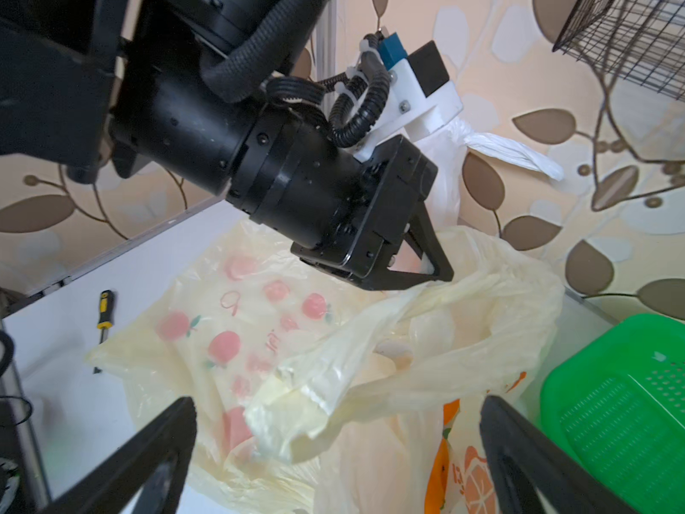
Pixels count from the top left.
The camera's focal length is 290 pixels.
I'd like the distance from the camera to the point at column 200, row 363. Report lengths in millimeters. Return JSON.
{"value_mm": 407}

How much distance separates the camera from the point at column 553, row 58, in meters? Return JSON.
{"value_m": 0.400}

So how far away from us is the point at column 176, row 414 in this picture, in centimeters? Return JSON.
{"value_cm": 8.6}

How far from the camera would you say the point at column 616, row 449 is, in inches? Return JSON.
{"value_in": 14.9}

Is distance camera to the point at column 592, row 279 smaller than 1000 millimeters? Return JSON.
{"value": true}

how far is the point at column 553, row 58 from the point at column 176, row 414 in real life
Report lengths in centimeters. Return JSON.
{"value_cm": 55.2}

